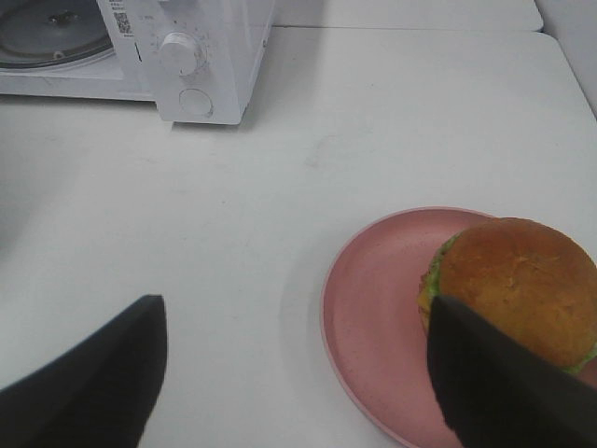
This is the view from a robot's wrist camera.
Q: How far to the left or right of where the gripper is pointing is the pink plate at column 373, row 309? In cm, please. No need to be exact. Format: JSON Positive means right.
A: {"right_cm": 6}
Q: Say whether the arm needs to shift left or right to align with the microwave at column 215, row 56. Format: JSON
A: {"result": "left"}
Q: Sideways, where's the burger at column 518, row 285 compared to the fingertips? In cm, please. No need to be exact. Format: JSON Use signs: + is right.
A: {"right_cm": 13}
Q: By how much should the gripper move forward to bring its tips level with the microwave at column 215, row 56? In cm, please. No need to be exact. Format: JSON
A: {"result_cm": 38}
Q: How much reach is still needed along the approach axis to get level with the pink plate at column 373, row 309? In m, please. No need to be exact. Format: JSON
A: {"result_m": 0.21}
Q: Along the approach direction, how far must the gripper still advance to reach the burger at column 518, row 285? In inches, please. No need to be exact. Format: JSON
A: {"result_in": 5}
